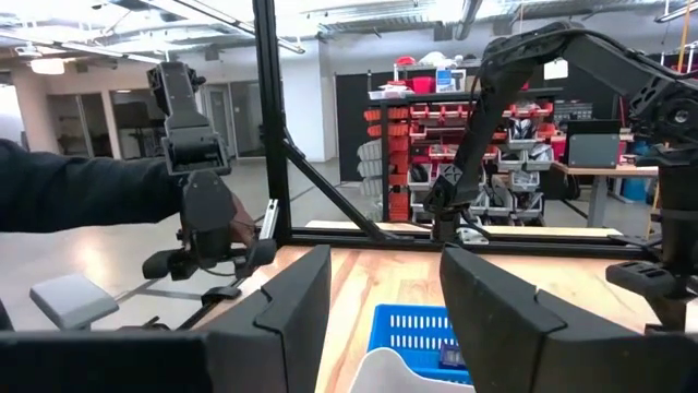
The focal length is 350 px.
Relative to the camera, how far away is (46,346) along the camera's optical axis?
3.5 centimetres

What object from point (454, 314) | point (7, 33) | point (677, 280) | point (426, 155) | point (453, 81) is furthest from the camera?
point (7, 33)

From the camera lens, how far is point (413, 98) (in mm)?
2368

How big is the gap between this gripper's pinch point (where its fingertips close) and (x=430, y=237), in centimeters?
65.2

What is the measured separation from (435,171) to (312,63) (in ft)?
10.72

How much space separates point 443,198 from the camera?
0.70m

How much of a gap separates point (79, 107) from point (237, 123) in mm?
2122

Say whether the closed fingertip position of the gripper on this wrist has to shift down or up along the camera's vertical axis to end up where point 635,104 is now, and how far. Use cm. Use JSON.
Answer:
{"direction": "up", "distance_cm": 12.8}

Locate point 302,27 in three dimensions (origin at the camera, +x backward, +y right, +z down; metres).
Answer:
(-4.648, -0.637, -2.268)

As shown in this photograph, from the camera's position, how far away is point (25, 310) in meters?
2.19

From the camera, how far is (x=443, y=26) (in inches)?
179.33

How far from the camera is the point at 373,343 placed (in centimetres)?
35.4

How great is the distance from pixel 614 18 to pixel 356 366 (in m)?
5.45

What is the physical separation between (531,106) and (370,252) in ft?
5.85

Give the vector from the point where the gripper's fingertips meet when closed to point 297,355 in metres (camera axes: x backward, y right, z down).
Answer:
(0.042, -0.021, 0.011)

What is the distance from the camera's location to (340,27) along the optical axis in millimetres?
4664

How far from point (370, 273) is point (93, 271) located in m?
2.99

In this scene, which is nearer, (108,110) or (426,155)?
(426,155)

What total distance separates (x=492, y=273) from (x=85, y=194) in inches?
20.12

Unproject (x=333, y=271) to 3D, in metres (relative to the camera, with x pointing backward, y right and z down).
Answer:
(-0.645, -0.032, 0.133)

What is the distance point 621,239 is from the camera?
670 mm

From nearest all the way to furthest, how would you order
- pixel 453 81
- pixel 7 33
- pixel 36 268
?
pixel 453 81 < pixel 36 268 < pixel 7 33

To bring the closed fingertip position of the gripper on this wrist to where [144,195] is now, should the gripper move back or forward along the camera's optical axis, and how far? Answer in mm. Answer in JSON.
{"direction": "forward", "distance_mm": 328}

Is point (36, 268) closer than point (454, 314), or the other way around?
point (454, 314)

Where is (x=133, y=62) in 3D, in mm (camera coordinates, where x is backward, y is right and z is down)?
(-4791, -2989, -1870)

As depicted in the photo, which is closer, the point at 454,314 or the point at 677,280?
the point at 454,314

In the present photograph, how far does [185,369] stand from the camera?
0.04m
